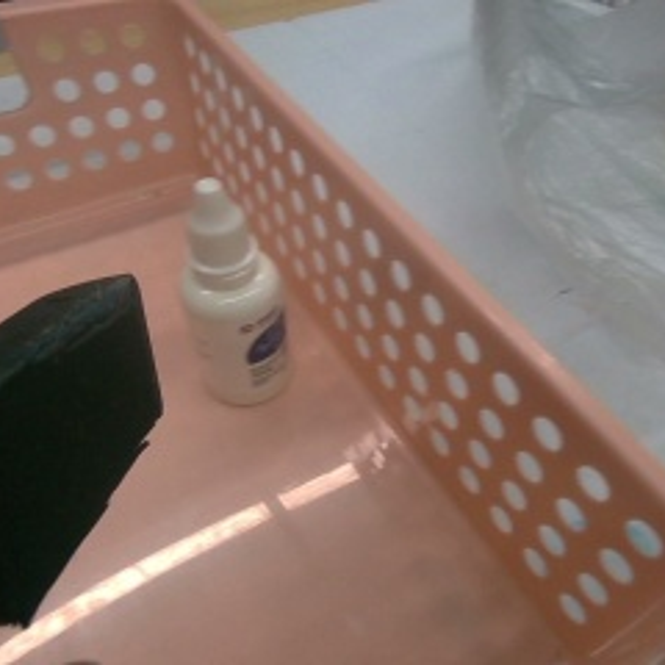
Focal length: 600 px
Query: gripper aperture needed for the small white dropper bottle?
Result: 29 millimeters
